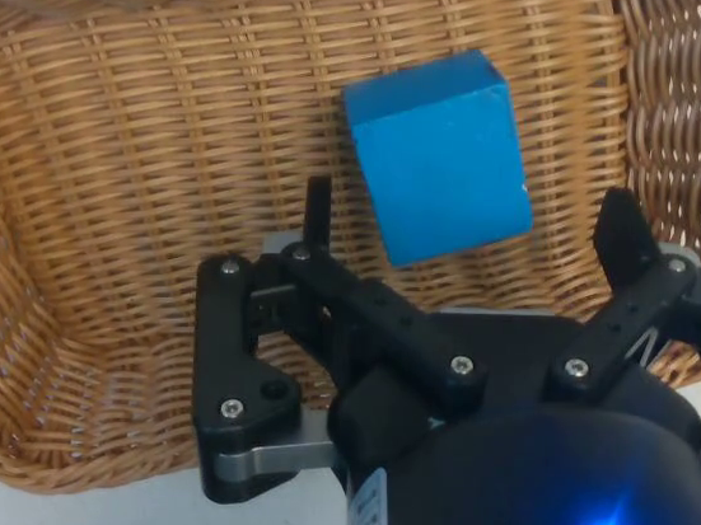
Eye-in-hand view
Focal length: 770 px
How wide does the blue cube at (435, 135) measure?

About 4.9 centimeters, judging by the image.

